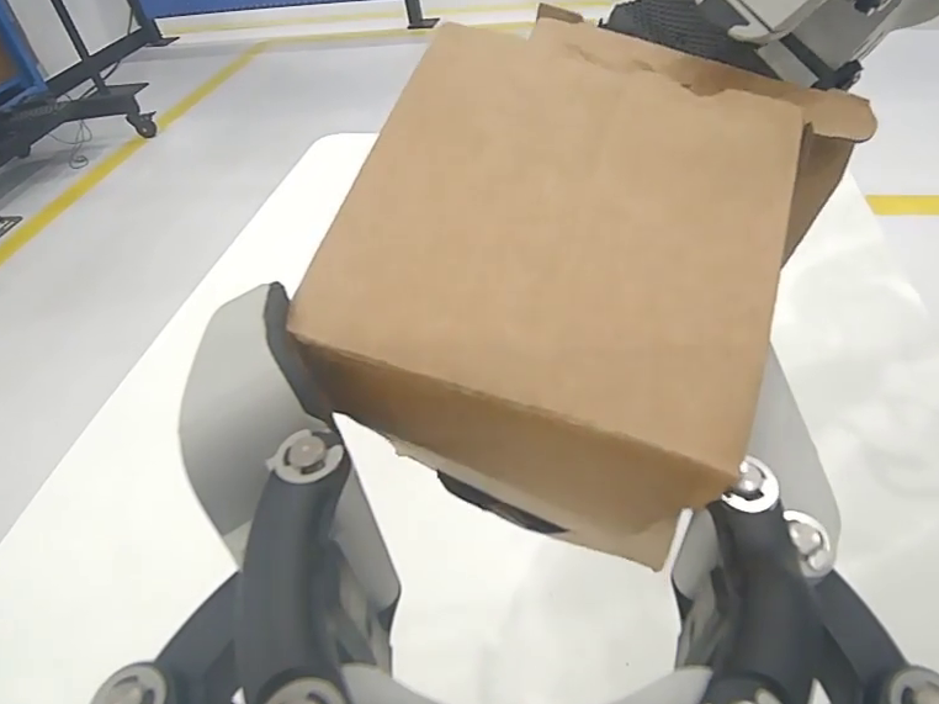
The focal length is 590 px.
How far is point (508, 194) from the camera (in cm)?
10.9
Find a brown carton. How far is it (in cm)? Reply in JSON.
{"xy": [541, 284], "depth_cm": 9.9}
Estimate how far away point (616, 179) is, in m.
0.109
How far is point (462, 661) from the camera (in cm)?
28.2
